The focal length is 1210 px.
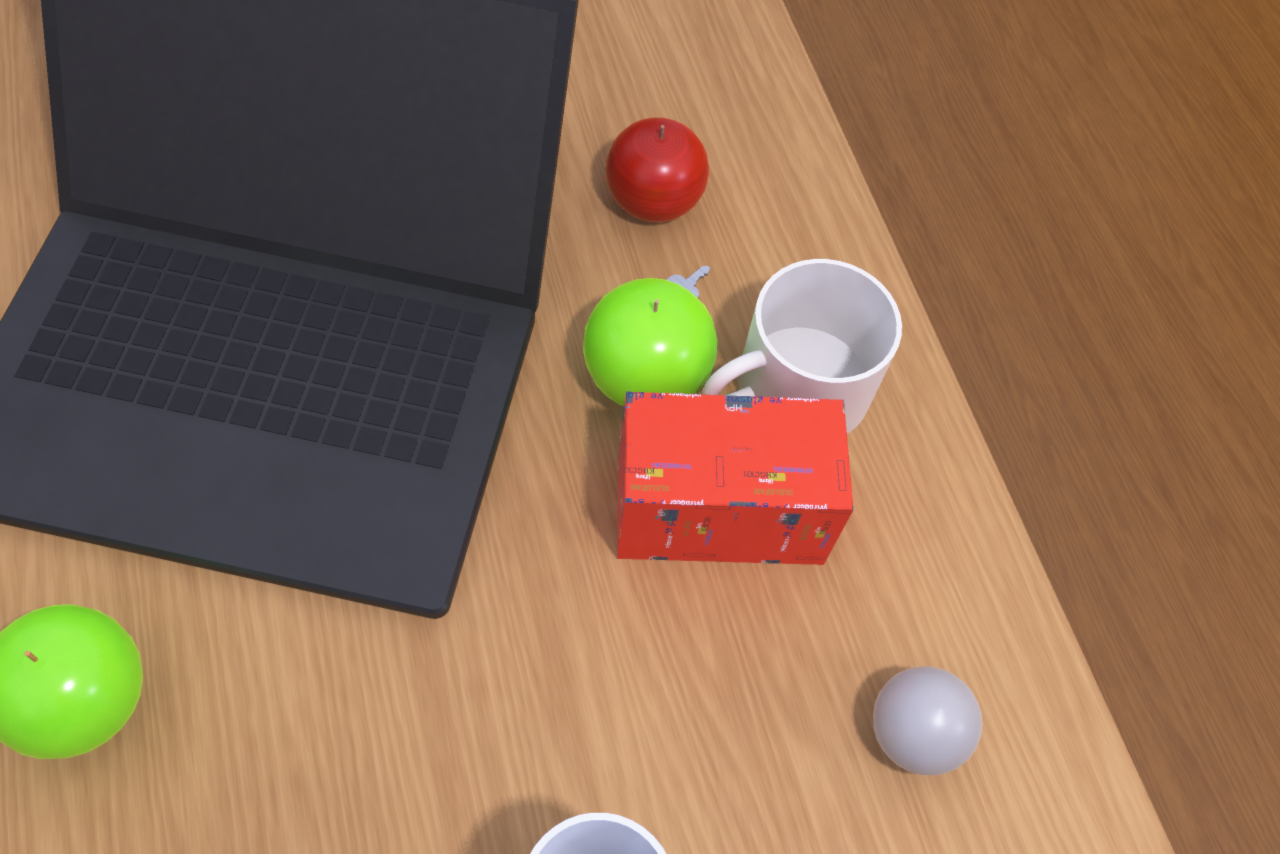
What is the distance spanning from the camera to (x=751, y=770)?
656mm

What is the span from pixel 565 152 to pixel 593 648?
361 millimetres

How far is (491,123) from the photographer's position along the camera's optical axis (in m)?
0.72

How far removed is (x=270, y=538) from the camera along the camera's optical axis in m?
0.69

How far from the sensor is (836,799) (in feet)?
2.14

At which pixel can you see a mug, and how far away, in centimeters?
[817,338], 78.8 centimeters

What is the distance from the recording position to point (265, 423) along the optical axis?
28.39 inches

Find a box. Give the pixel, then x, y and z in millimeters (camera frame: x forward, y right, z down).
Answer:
(732, 478), at (650, 50, 28)

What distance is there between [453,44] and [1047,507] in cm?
133.1

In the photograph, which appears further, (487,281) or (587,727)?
(487,281)

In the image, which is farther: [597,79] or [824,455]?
[597,79]

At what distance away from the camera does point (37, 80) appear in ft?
2.79

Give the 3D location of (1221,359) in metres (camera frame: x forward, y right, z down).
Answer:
(1.921, 0.922, -0.107)

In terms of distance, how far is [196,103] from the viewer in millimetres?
735

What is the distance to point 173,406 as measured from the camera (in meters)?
0.72

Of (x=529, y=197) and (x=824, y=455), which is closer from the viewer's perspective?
(x=824, y=455)

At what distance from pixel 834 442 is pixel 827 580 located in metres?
0.10

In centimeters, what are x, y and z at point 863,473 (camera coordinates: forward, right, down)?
(74.8, 13.8, 2.9)

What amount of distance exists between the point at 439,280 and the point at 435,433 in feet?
0.35
